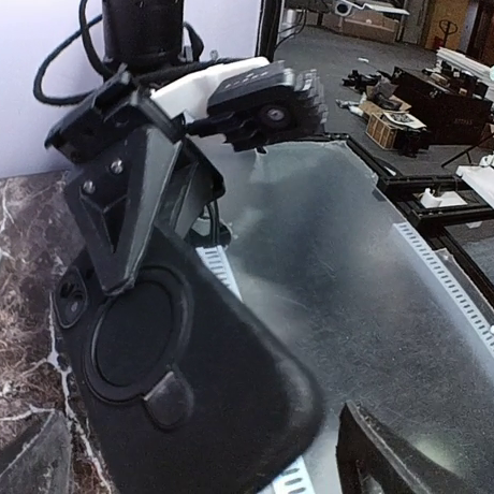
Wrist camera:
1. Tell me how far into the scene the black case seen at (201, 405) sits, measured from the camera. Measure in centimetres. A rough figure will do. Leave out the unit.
10
